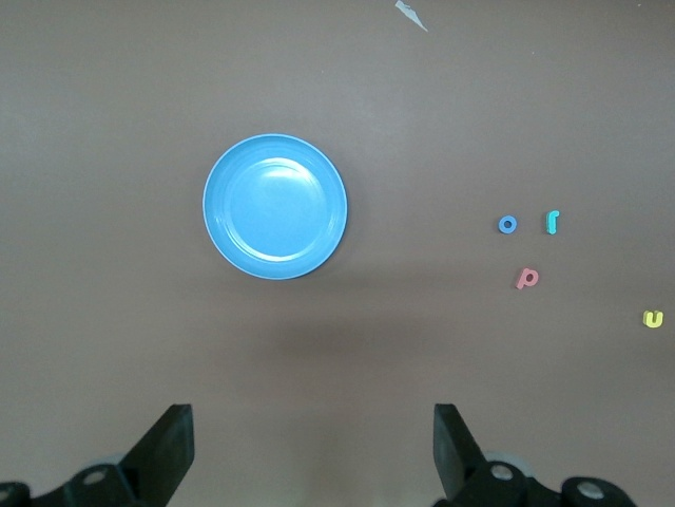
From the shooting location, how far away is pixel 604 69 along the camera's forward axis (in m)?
0.542

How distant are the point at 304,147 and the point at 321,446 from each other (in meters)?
0.456

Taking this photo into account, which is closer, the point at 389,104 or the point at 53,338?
the point at 389,104

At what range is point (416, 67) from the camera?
0.545 meters

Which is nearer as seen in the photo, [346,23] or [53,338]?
[346,23]

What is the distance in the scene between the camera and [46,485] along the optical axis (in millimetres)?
664

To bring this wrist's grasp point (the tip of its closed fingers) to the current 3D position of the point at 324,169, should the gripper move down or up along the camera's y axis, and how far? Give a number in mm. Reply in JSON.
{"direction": "up", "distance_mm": 182}

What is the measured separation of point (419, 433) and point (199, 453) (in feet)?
1.150

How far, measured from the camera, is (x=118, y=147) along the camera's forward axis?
569 millimetres

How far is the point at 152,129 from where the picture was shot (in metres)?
0.564

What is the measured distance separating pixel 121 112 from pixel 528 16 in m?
0.563

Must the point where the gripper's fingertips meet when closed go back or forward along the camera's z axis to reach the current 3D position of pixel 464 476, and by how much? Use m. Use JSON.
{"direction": "back", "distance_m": 0.050}

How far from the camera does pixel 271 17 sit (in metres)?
0.537

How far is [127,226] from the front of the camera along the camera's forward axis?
0.588 metres

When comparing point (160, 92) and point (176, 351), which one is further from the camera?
point (176, 351)

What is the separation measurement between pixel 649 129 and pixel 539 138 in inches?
5.87

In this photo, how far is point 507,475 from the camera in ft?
0.332

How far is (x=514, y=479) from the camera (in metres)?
0.100

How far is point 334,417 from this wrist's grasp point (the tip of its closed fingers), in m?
0.506

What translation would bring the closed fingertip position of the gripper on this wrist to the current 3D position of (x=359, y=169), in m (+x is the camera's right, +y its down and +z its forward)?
(0.036, -0.185, 0.406)

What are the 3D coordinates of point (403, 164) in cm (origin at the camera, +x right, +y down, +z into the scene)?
(8.7, -13.0, 56.8)

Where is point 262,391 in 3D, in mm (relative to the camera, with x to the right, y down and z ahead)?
(-121, 205, 629)

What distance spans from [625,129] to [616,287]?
0.733ft

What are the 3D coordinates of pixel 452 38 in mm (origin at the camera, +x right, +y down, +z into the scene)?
(149, -291, 538)

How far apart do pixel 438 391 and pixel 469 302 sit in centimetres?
14.6
